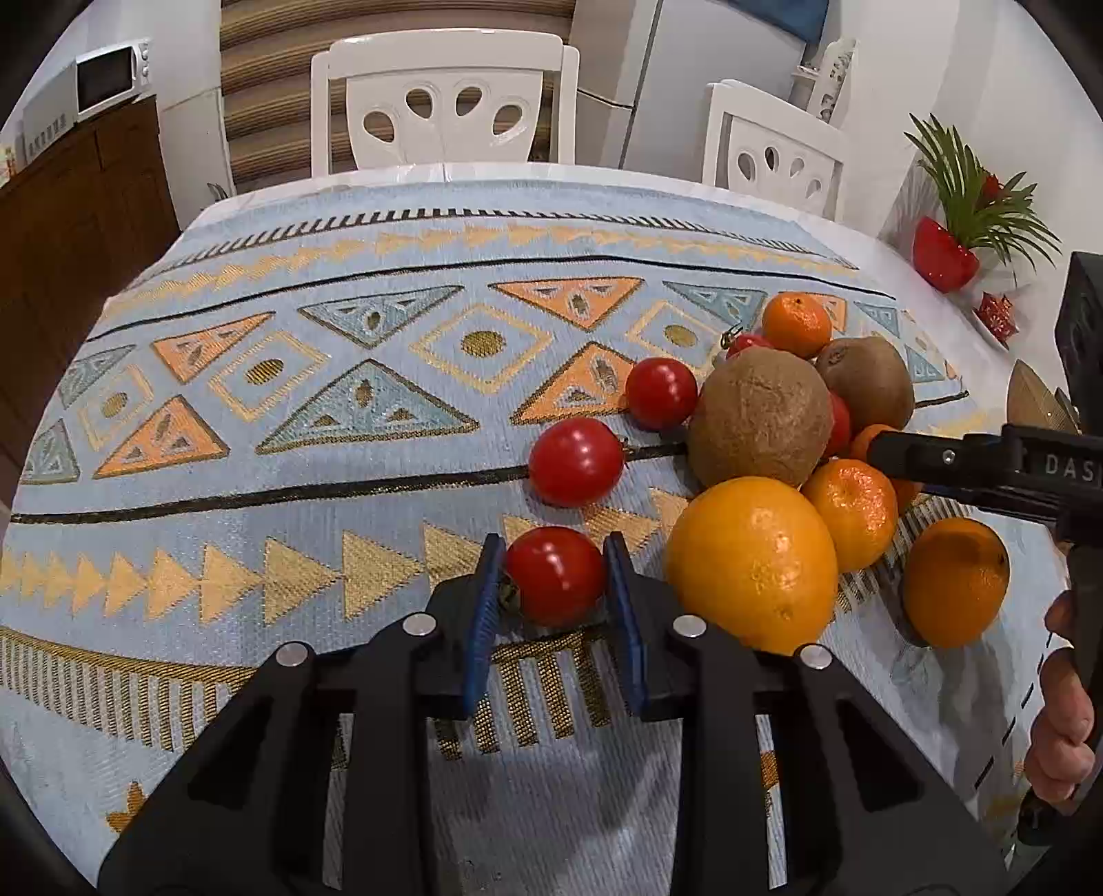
The small tomatoes, when compared with the mandarins in the photo, sits on the left.
For one of the small tomatoes to get to the kiwis, it must be dragged across the image to the right.
